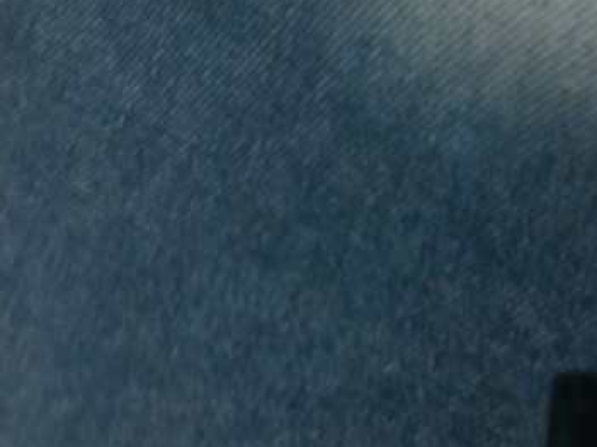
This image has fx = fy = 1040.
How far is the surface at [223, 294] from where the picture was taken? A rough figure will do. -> approximately 142 millimetres
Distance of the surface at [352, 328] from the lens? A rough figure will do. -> approximately 134 millimetres
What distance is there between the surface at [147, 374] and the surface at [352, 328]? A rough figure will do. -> approximately 30 millimetres
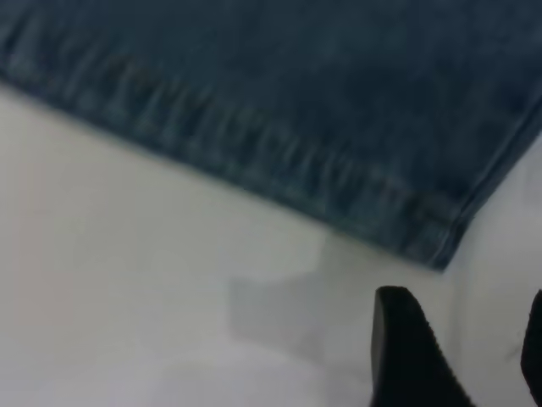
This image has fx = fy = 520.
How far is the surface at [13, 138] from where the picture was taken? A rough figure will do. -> approximately 185 millimetres
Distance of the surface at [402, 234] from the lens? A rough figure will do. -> approximately 167 millimetres
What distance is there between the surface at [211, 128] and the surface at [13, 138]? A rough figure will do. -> approximately 72 millimetres
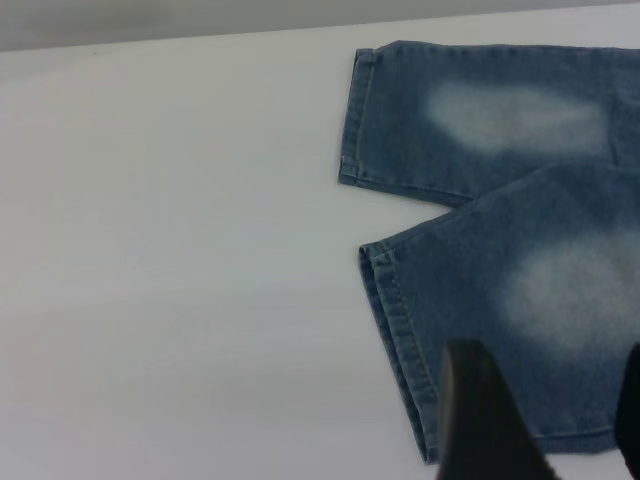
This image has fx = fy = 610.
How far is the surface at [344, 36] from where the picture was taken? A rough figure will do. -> approximately 690 millimetres
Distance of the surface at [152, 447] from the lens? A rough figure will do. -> approximately 423 millimetres
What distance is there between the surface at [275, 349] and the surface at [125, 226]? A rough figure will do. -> approximately 182 millimetres
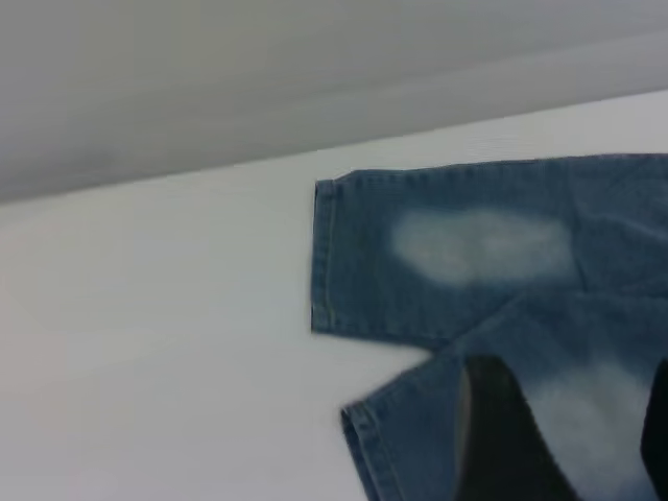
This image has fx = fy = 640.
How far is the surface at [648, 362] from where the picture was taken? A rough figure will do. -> approximately 528 millimetres
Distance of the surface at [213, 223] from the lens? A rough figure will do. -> approximately 659 millimetres
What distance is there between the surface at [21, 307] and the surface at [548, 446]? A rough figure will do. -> approximately 477 millimetres
